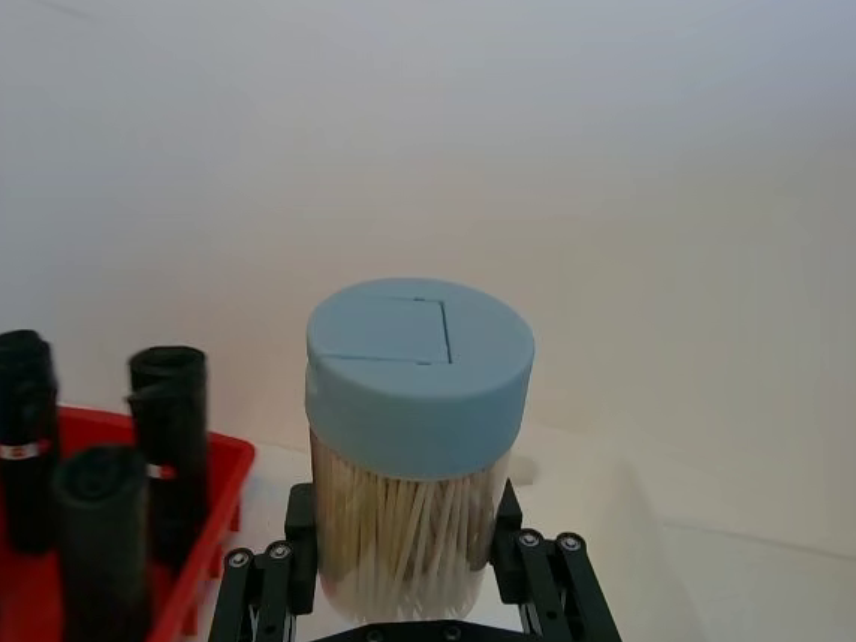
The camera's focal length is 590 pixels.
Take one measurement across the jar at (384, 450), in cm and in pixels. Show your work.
True size ≈ 4.0 cm
Opposite edges: (312, 450), (509, 450)
Size in the image = 509 - 312 = 197 px
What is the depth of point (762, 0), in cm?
37.8
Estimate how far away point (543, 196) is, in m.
0.45
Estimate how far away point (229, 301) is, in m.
0.51
